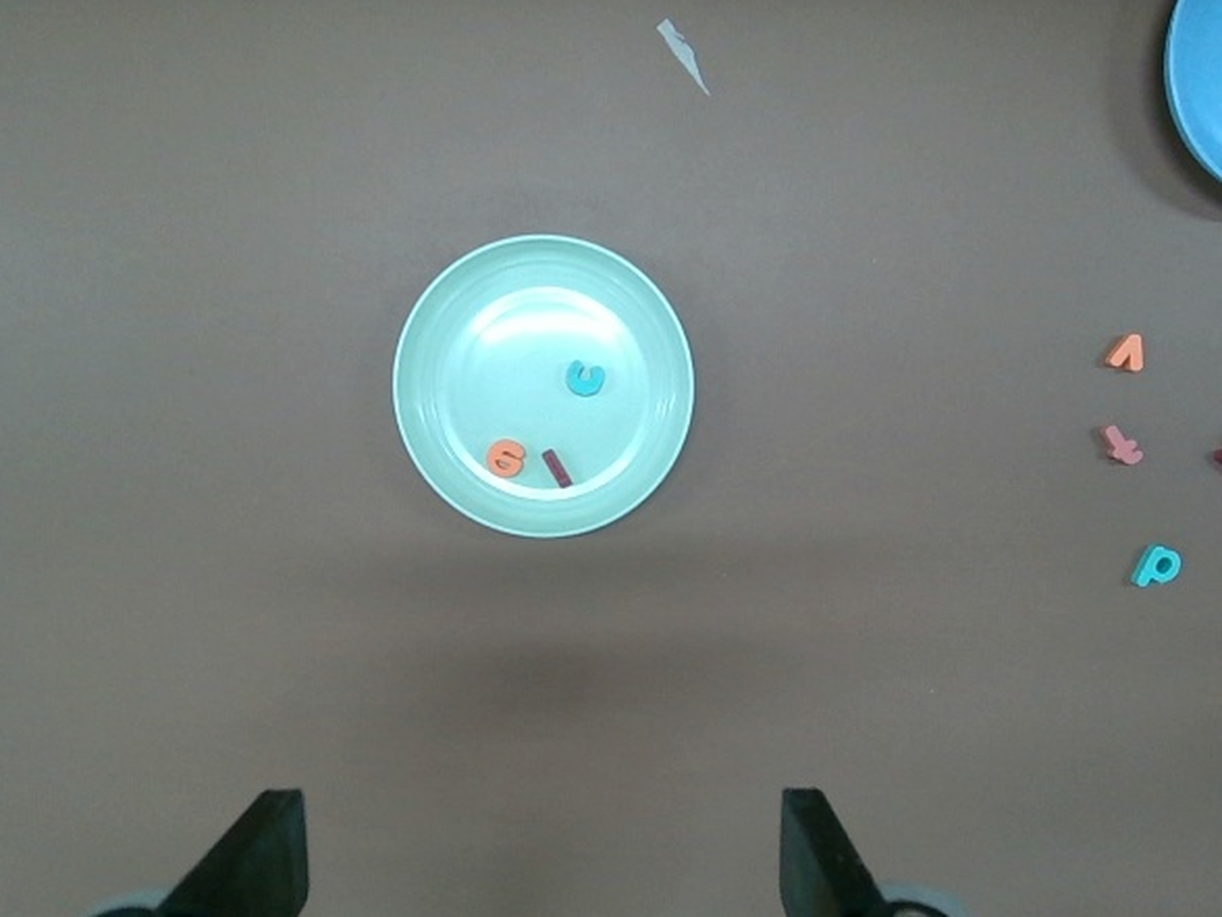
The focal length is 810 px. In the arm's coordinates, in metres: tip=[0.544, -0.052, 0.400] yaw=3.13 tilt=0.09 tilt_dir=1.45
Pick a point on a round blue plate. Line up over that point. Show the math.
Round blue plate: at (495, 337)
Where the gripper would land: (587, 489)
Offset right in the image ≈ -0.060 m
Offset up in the image ≈ 0.102 m
Image right, in the arm's axes = (cos(yaw), sin(yaw)) = (cos(3.13), sin(3.13)) = (-1.000, 0.012)
Image up, in the arm's axes = (-sin(yaw), cos(yaw)) = (-0.012, -1.000)
Move = offset right × image right + offset up × image up = -0.060 × (-1.000, 0.012) + 0.102 × (-0.012, -1.000) = (0.059, -0.103) m
Target = tip + move = (0.544, -0.052) + (0.059, -0.103) = (0.603, -0.155) m
Length of the move = √(0.059² + (-0.103)²) = 0.119 m
Lined up before moving (within 0.02 m)? 0.119 ≥ 0.02, so no
